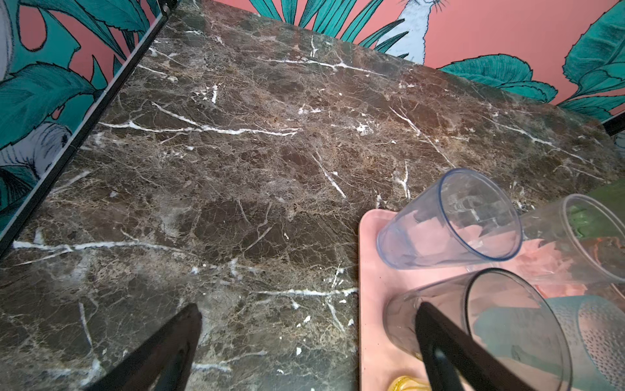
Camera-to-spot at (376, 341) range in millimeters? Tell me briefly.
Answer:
Roughly 262 mm.
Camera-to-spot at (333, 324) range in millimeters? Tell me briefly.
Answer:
Roughly 265 mm.
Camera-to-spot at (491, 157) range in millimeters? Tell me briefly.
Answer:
Roughly 450 mm.
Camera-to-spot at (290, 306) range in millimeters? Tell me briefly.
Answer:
Roughly 263 mm.
